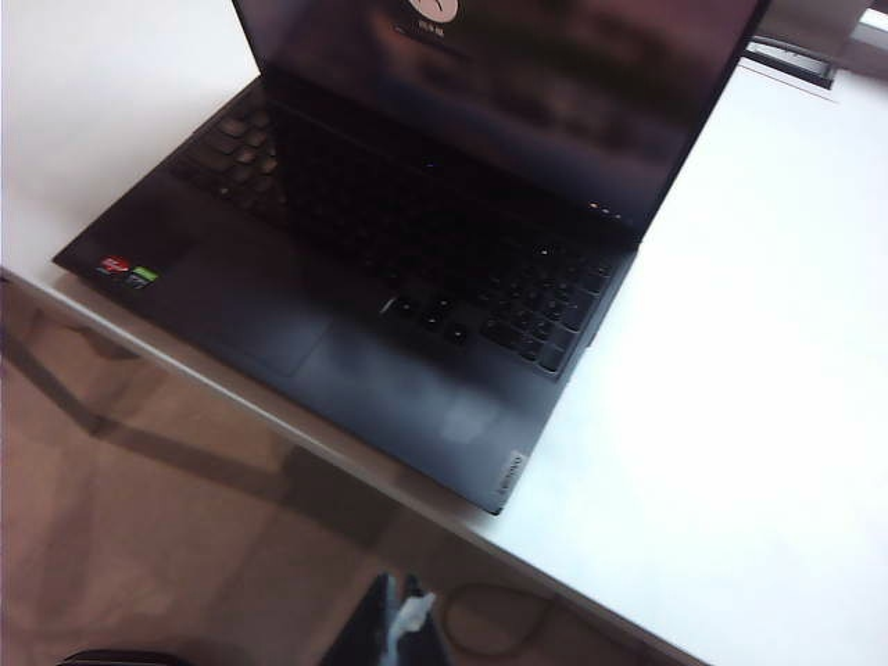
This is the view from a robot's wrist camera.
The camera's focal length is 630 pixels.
> Can you see if the keypad at 548,312 is left of the fingertips?
No
> With 20 centimetres more along my pointing direction, would I still be short of the keypad at 548,312?
Yes
